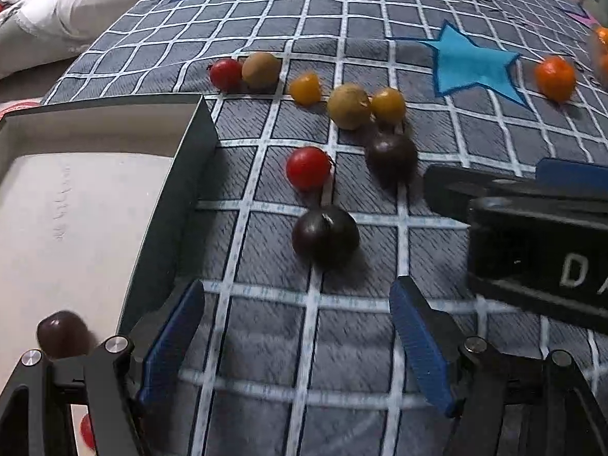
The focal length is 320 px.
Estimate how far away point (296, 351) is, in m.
0.122
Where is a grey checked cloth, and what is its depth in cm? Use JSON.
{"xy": [396, 14], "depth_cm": 26.8}
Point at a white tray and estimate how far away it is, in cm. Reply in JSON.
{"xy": [185, 174], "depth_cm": 14.9}
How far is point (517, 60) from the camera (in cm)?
21.2
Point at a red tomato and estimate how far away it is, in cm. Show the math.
Location: (308, 168)
Endpoints: (291, 186), (323, 151)
Size in the image = √((323 - 291)² + (186 - 151)²) = 47 px
Physical size ≈ 2.4 cm
Distance = focal length × physical size / size in the image = 320 × 2.4 / 47 = 16.3 cm
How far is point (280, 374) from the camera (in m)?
0.117
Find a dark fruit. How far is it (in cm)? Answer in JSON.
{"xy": [62, 334], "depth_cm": 10.4}
